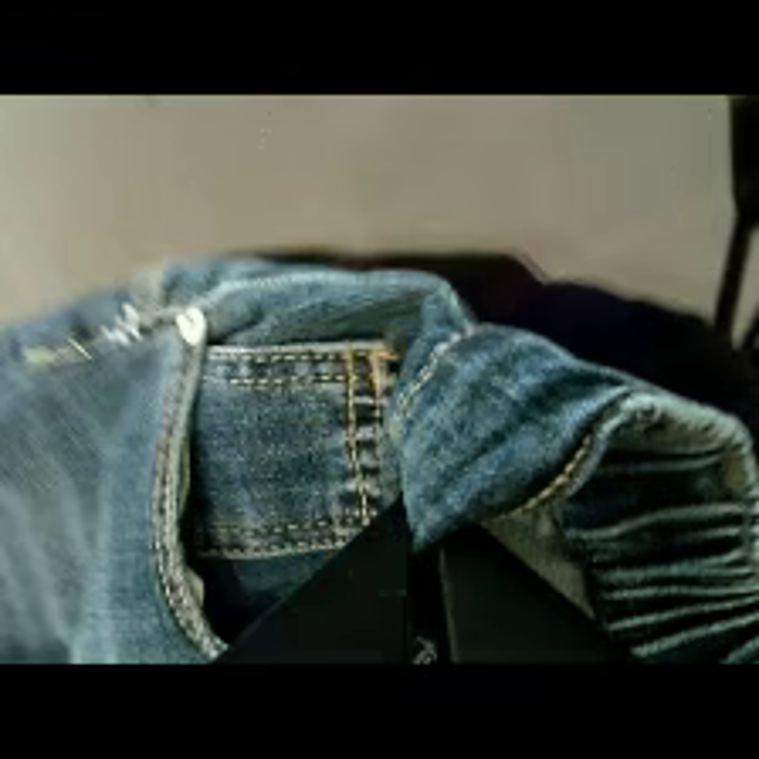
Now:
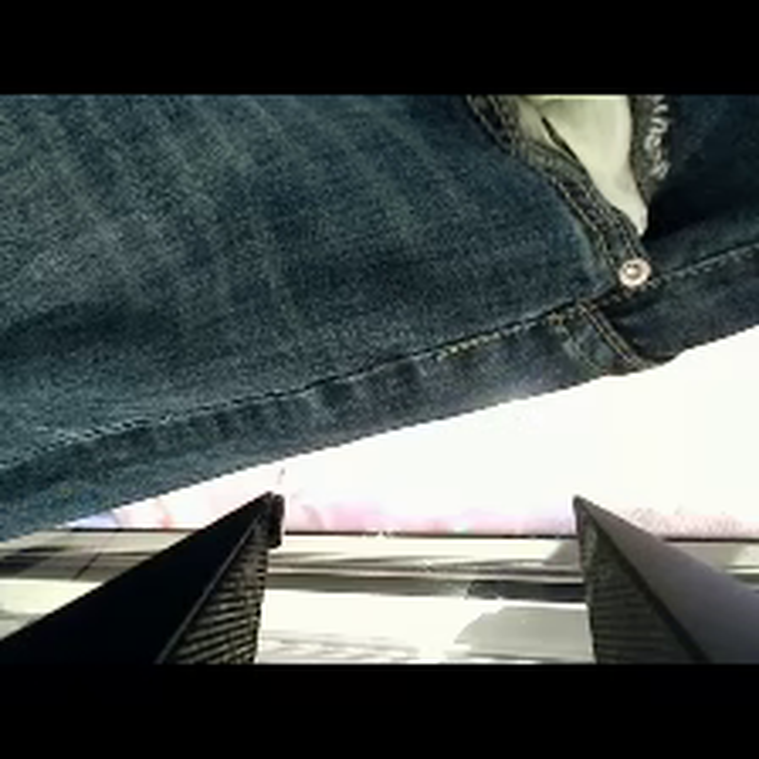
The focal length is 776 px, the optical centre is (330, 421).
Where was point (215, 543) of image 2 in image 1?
on the gripper
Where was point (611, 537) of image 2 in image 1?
on the gripper
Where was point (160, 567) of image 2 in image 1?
on the gripper
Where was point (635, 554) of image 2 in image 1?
on the gripper
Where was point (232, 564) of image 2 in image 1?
on the gripper
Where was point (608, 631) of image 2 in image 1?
on the gripper
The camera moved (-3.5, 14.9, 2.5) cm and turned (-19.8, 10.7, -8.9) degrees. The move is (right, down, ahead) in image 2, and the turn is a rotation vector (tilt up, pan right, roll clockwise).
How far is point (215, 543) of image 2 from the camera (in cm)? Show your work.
Match in image 1: it moves with the camera, so can't triangulate
Depth ≈ 13.9 cm
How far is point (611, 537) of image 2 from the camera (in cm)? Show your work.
Match in image 1: it moves with the camera, so can't triangulate
Depth ≈ 13.6 cm
